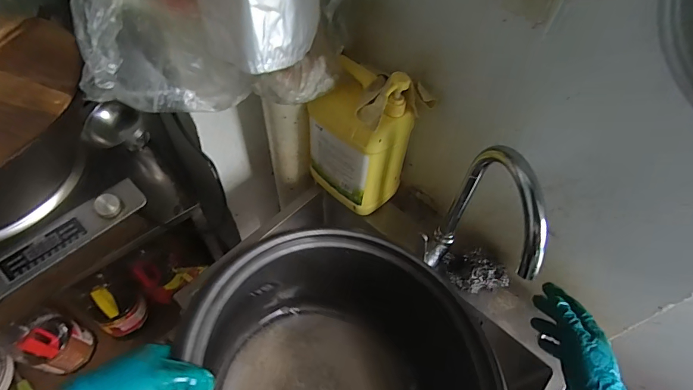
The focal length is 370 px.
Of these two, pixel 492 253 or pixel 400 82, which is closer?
pixel 400 82

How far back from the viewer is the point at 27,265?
0.593 metres

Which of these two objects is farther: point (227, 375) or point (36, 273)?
point (36, 273)

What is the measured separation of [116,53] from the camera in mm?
493

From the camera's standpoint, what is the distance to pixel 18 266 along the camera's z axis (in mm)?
589

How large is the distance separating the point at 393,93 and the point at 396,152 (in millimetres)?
131

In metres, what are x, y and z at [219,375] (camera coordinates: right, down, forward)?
(-0.172, 0.245, 0.508)

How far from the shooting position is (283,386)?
51.7cm

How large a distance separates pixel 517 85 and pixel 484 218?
25.7 cm

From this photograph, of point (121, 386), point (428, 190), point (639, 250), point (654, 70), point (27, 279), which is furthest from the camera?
point (428, 190)

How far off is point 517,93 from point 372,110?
20.6cm

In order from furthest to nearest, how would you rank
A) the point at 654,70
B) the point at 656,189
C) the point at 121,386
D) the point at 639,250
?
the point at 639,250, the point at 656,189, the point at 654,70, the point at 121,386

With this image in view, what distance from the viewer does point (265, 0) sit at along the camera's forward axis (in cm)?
38.6

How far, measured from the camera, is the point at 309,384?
527 mm

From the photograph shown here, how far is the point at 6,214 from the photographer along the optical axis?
0.553m

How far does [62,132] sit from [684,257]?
33.42 inches

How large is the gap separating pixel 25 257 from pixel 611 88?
0.853 m

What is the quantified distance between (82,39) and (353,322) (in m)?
0.558

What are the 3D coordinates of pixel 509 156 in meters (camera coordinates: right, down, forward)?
(0.202, -0.048, 0.463)

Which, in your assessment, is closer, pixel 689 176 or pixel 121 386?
pixel 121 386

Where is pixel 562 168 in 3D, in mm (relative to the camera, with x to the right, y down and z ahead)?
(302, -37, 523)

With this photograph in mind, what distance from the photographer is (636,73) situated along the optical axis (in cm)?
39.2

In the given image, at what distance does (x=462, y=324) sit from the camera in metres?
0.502
